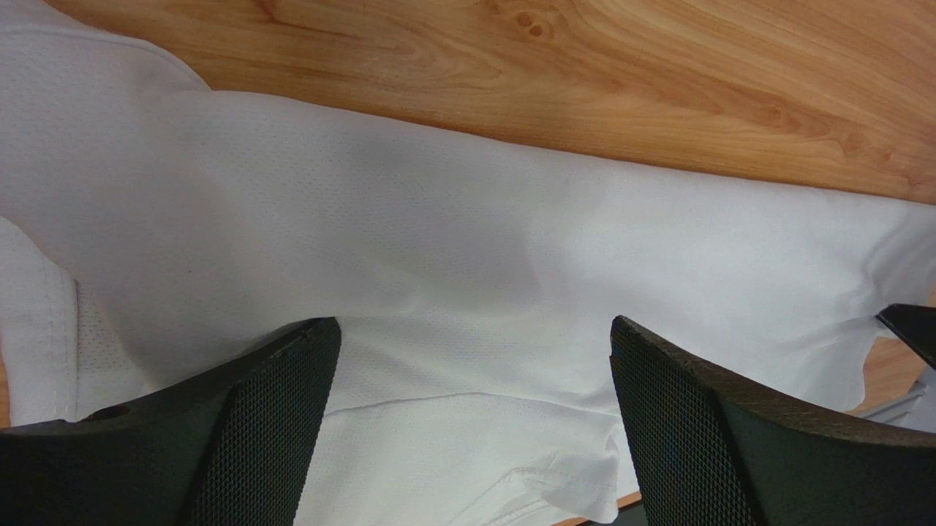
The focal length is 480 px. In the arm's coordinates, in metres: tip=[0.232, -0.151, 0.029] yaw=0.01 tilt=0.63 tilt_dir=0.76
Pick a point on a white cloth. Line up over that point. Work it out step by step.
White cloth: at (245, 212)
Going straight down, the gripper lands at: (444, 298)
Error right in the image ≈ -0.057 m
Error up in the image ≈ 0.041 m
Image right, in the arm's axes = (cos(yaw), sin(yaw)) = (cos(0.01), sin(0.01)) = (1.000, 0.010)
Image up, in the arm's axes = (-sin(yaw), cos(yaw)) = (-0.010, 1.000)
Move = error right × image right + error up × image up = -0.057 × (1.000, 0.010) + 0.041 × (-0.010, 1.000) = (-0.057, 0.040) m
Goal = tip + move = (0.232, -0.151) + (-0.057, 0.040) = (0.175, -0.111) m
Length of the move = √((-0.057)² + 0.040²) = 0.070 m
Lined up before moving (within 0.02 m)? 0.070 ≥ 0.02, so no
